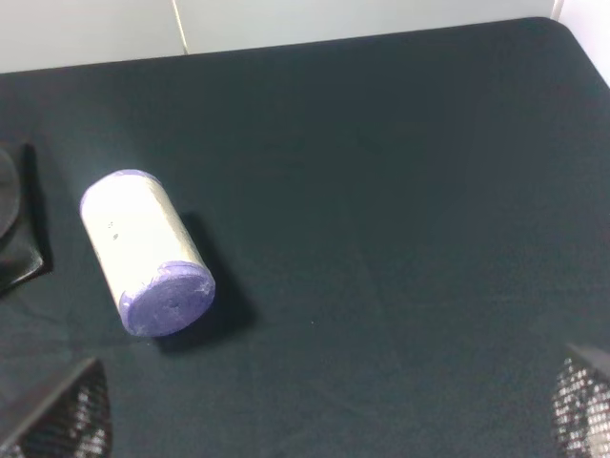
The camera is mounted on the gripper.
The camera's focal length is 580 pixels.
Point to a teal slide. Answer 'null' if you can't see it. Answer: null
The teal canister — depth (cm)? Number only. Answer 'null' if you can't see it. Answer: null
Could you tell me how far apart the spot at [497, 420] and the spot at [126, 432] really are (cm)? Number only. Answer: 24
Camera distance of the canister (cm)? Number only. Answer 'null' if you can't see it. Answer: 39
